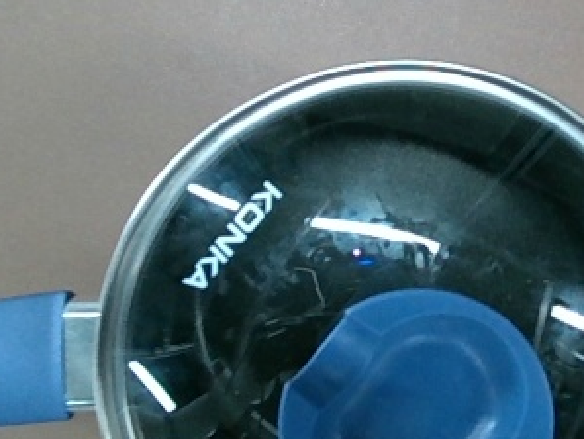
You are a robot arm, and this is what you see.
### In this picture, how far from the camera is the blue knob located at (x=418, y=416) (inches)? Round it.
7 inches

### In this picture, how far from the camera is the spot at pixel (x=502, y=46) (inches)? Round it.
11 inches

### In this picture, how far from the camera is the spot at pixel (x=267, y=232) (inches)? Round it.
8 inches

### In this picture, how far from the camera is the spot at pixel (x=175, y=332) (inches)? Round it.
8 inches

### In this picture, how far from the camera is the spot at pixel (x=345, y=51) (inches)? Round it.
12 inches

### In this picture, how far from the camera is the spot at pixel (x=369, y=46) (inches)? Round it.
12 inches

